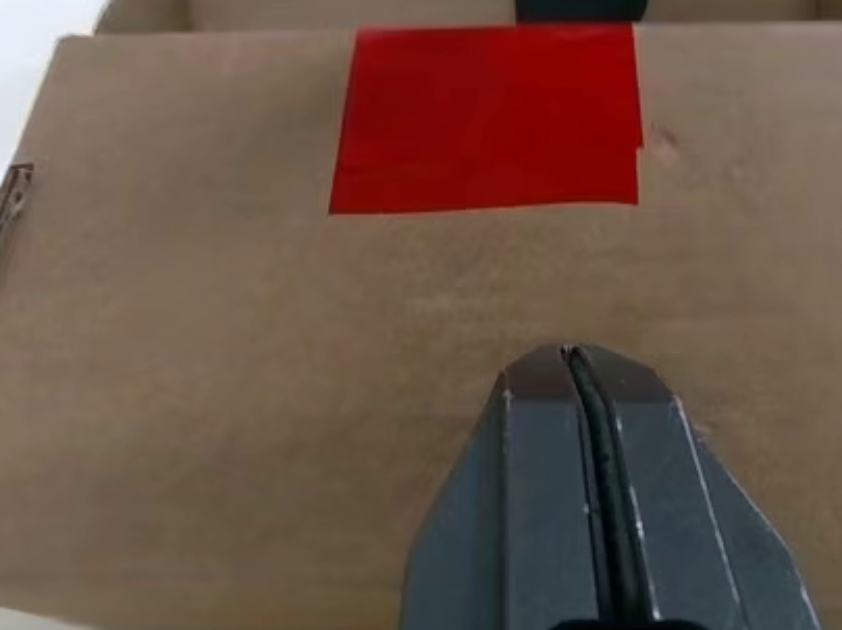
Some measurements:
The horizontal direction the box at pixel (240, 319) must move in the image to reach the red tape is right.
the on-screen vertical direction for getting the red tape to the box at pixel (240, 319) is down
